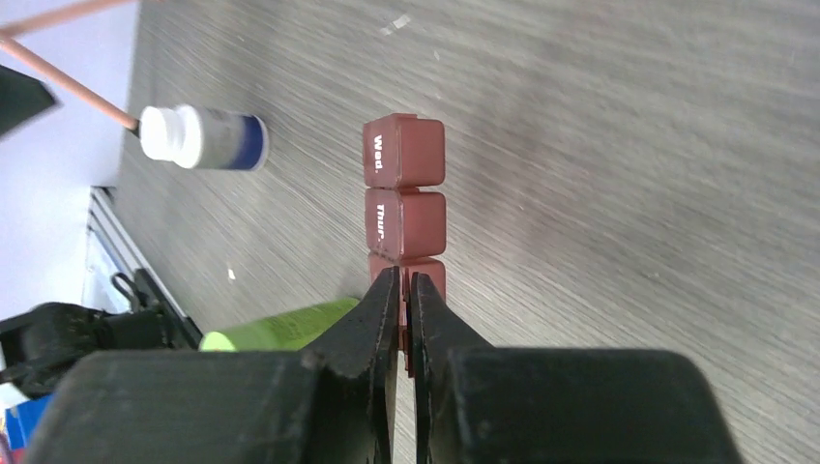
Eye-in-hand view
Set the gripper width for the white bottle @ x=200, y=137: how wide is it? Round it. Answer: 5 cm
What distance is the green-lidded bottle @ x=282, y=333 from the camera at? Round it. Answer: 25 cm
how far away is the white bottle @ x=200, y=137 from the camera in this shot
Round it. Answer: 32 cm
